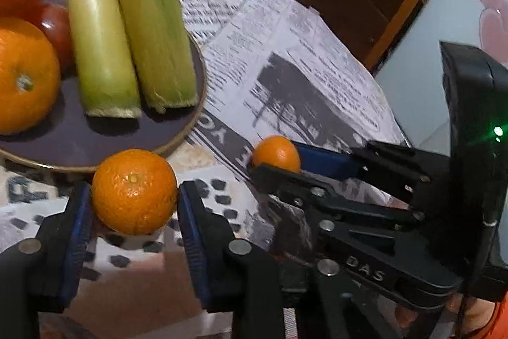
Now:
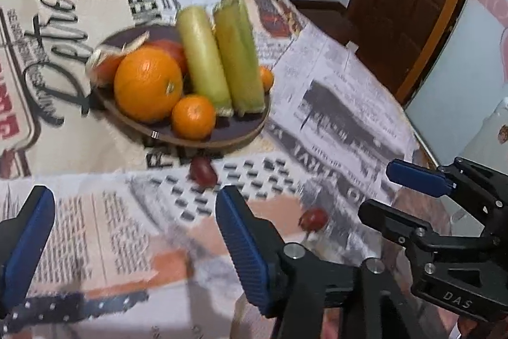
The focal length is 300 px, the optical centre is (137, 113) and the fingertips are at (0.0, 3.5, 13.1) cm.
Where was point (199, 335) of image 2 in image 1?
out of view
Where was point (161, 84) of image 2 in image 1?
[6, 76]
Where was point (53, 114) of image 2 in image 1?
out of view
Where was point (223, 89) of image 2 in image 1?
[125, 72]
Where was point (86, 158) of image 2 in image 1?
out of view
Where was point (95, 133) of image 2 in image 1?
out of view
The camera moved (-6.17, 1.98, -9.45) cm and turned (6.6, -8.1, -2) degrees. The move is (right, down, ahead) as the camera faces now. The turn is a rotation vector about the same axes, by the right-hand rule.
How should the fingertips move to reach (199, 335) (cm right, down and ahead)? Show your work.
Match in image 1: out of view, so can't triangulate
Estimated depth ≈ 15.3 cm
Right of the camera ≈ 4.1 cm
Down from the camera ≈ 14.4 cm
Offset = (right, down, depth) − fingertips = (4.1, 14.4, 15.3) − (0.0, 3.5, 13.1) = (4.1, 10.9, 2.2) cm
Between the fingers? no
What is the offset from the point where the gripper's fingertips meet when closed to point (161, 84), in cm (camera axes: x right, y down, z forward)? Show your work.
Match in image 1: (6, 76)
Lens distortion: noticeable, but triangulation still works here
With the camera's turn undone = (6, 76) rotated by (-6.6, 8.1, 2) degrees = (55, 108)
Shift in x = 55 − 161 = -106 px
Pixels from centre = 55 − 137 = -82 px
Depth = (focal length × move right − pixels from centre × move ahead) / shift = (300 × (-6.17) − (-82) × (-9.45)) / (-106) = (-1851 − 774.9) / (-106) = -2625.9 / (-106) = 24.8 cm
Right of the camera = (x − centre x) × depth / focal length = (161 − 137) × 24.8 / 300 = 2.0 cm
Down from the camera = (y − centre y) × depth / focal length = (84 − 113) × 24.8 / 300 = -2.4 cm
Offset = (right, down, depth) − fingertips = (2.0, -2.4, 24.8) − (0.0, 3.5, 13.1) = (2.0, -5.9, 11.7) cm
Between the fingers? no
